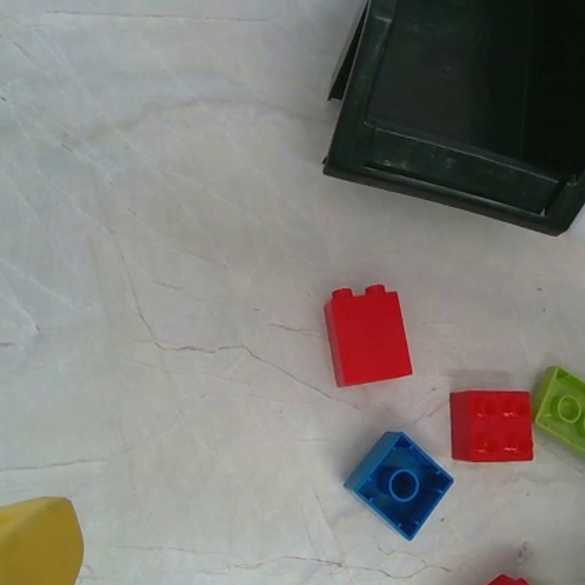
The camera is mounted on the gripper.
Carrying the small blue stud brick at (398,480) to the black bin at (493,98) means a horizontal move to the right in the frame.
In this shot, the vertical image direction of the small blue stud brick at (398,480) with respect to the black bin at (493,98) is down.
